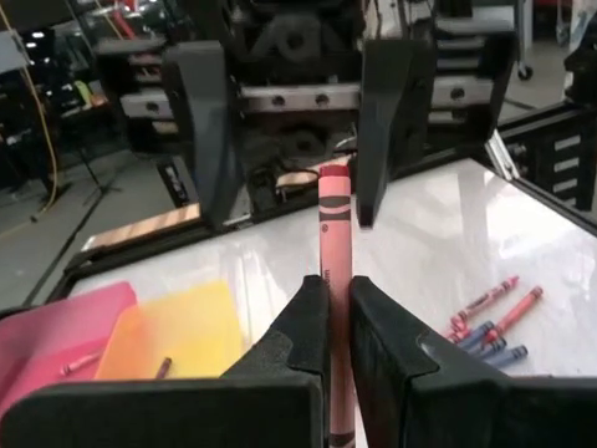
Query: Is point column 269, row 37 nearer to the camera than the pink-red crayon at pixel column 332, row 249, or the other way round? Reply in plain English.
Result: It looks like the pink-red crayon at pixel column 332, row 249 is nearer.
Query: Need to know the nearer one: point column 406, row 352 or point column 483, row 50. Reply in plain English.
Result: Point column 406, row 352 is closer.
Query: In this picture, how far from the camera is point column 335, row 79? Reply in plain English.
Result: Its depth is about 20.3 cm.
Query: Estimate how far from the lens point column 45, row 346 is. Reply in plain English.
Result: The depth is 52.7 cm.
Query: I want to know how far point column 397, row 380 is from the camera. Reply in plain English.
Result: 6.1 cm from the camera.
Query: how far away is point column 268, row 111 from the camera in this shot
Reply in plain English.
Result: 21.3 cm.
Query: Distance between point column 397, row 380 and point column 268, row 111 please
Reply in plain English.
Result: Around 17.6 cm, point to point.
